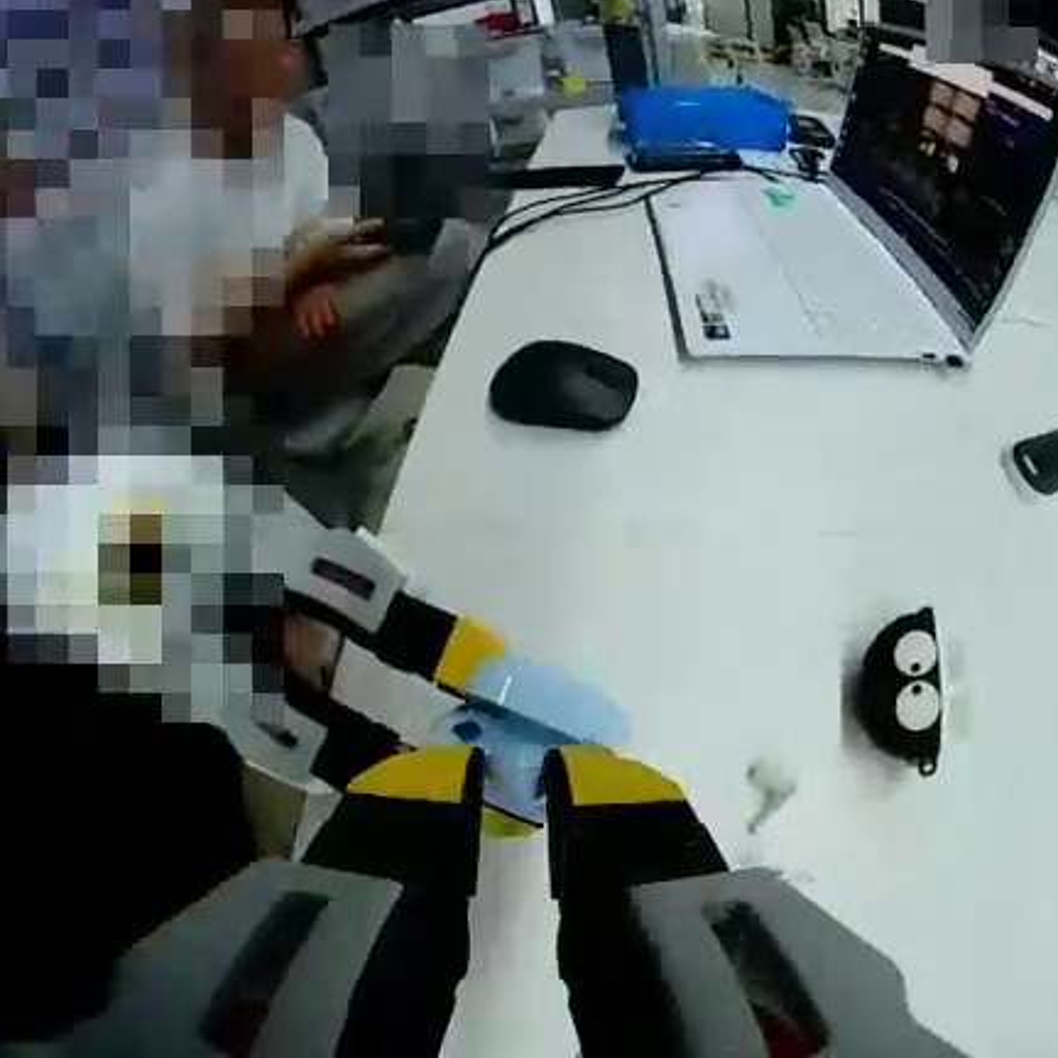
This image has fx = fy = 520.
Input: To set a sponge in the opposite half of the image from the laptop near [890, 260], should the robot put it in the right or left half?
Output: left
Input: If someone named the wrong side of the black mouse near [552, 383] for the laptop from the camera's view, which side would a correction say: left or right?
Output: right
